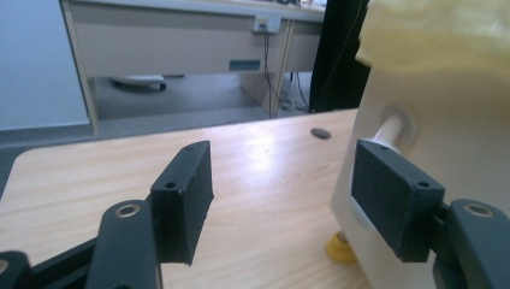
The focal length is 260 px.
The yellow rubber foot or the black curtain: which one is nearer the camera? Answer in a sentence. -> Comparing how far the yellow rubber foot and the black curtain are from the camera, the nearer is the yellow rubber foot.
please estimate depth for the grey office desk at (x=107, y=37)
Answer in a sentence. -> From the lens, the grey office desk at (x=107, y=37) is about 124 centimetres away.
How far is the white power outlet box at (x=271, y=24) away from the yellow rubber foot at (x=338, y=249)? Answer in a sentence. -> A string stretched from the white power outlet box at (x=271, y=24) to the yellow rubber foot at (x=338, y=249) would measure 147 centimetres.
